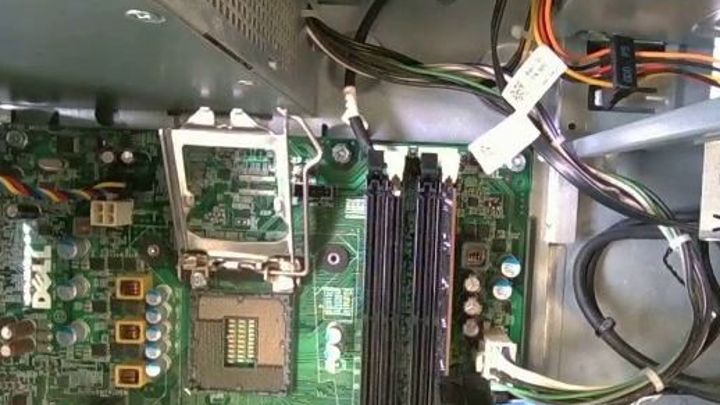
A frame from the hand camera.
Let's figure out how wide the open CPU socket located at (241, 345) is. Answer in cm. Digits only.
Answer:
4.1
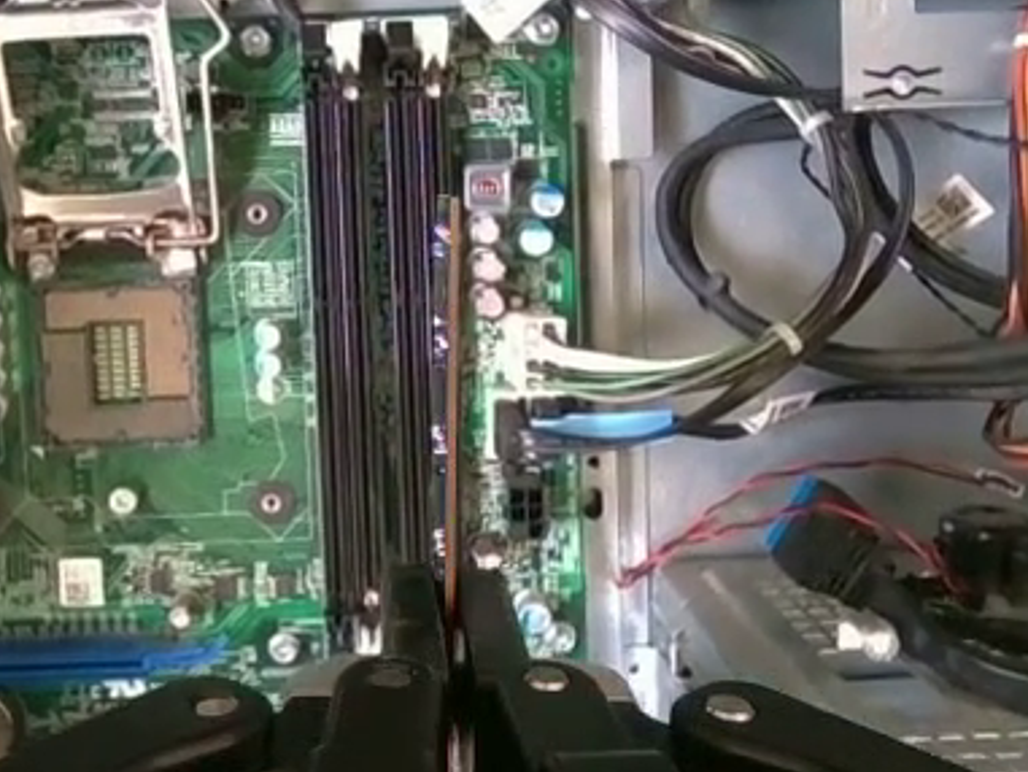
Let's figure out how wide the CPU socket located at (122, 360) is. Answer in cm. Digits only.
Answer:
4.1
